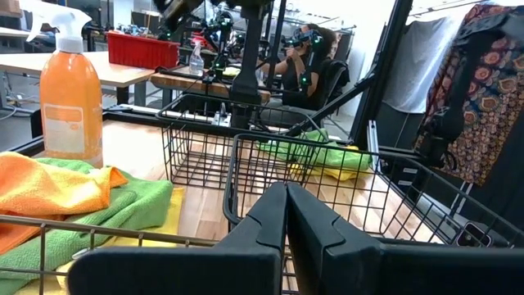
Going by the picture alone, is the cloth at x=47, y=192 up or down from the orange spray bottle at x=70, y=82? One word. down
For the green towel at x=137, y=210, the stationary target, which direction must the cloth at x=47, y=192 be moved horizontally in the image? right
Which direction should the gripper move sideways to line up with the orange spray bottle at x=70, y=82? left
